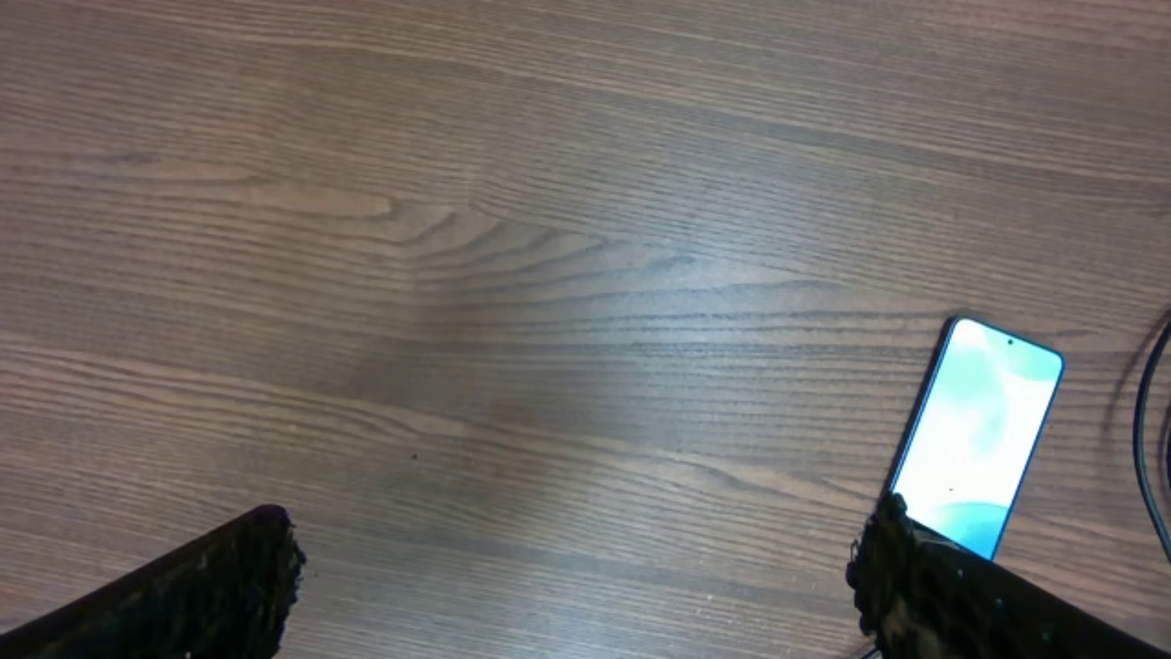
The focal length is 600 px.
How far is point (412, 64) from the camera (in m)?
0.361
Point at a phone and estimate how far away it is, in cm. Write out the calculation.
Pixel: (990, 387)
Edge pixels: (914, 414), (1030, 457)
Size in pixels = sqrt((1030 - 914)^2 + (457 - 414)^2) = 124 px
Actual size: about 7.8 cm
Depth = focal length * actual size / size in pixels = 600 * 7.8 / 124 = 37.7 cm
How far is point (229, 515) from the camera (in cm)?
35.5
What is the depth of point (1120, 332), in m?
0.373
